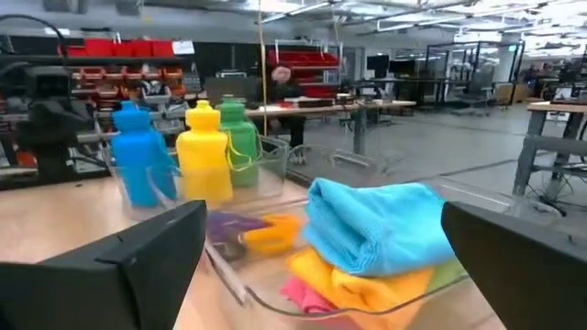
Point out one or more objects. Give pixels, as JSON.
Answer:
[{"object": "blue cloth", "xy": [372, 225]}]

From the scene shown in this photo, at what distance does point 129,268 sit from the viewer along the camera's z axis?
0.187ft

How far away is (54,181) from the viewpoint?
2.045 feet

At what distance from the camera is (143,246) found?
0.065 m

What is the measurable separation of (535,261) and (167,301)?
75mm

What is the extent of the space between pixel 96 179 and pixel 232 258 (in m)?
0.488

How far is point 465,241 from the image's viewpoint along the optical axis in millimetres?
81

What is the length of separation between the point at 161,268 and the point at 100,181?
70.2cm

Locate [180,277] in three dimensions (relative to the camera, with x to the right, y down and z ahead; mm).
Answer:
(-25, 24, 65)

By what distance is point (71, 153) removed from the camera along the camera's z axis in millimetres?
635

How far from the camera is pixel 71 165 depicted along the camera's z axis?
0.639m

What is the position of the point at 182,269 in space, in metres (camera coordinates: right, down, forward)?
(-0.024, 0.023, 0.066)

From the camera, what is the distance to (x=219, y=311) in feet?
0.833

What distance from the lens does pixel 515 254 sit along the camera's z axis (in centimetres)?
6.5
